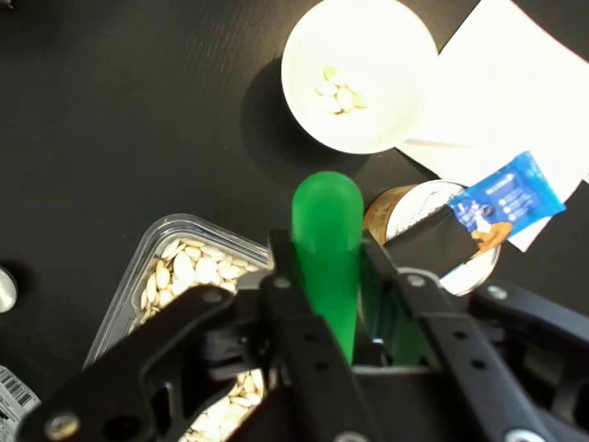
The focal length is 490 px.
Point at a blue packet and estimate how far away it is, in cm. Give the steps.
Pixel: (511, 199)
Edges: (465, 227), (545, 179)
Apparent span = √((545 - 465)² + (227 - 179)²) = 93 px
Actual span ≈ 6.4 cm
Depth = focal length × actual span / apparent span = 490 × 6.4 / 93 = 33.7 cm
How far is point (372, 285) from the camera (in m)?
0.141
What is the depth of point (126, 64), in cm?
40.0
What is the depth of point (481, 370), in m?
0.087
